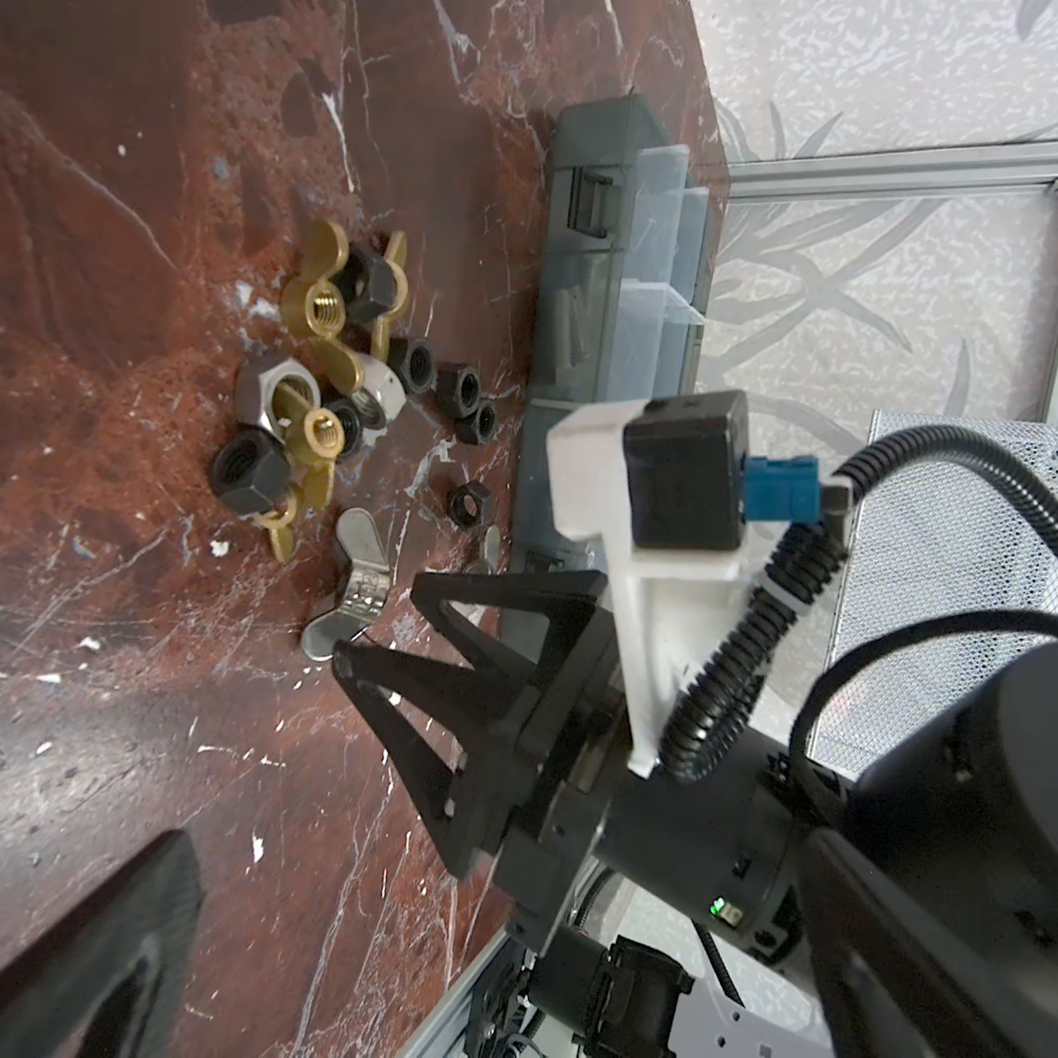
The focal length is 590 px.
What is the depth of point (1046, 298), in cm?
62.5
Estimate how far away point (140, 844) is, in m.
0.18
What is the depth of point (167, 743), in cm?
18.2
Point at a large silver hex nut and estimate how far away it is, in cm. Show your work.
Pixel: (274, 368)
Opposite edges: (241, 423), (302, 366)
Apparent size = √((302 - 241)² + (423 - 366)²) = 83 px
True size ≈ 2.5 cm
Depth = focal length · true size / apparent size = 590 · 2.5 / 83 = 17.8 cm
